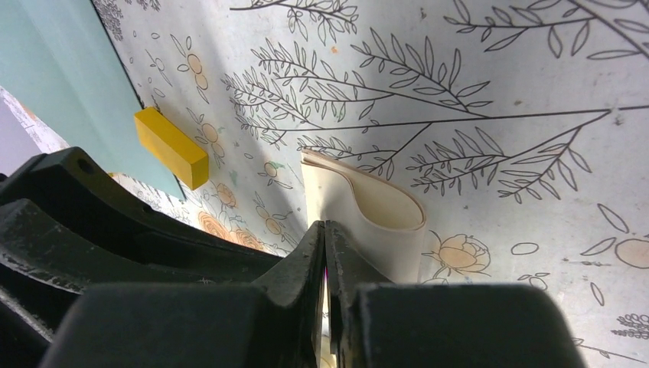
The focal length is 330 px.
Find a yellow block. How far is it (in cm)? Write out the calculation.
Position in the image: (165, 141)
Opposite edges: (135, 113), (207, 179)
Span in the image = √((207 - 135)² + (179 - 113)²) = 98 px
True span ≈ 5.6 cm
Depth = focal length · true span / span in the image = 330 · 5.6 / 98 = 18.9 cm
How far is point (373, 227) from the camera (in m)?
0.127
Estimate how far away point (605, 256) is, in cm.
8.6
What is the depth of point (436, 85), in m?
0.089
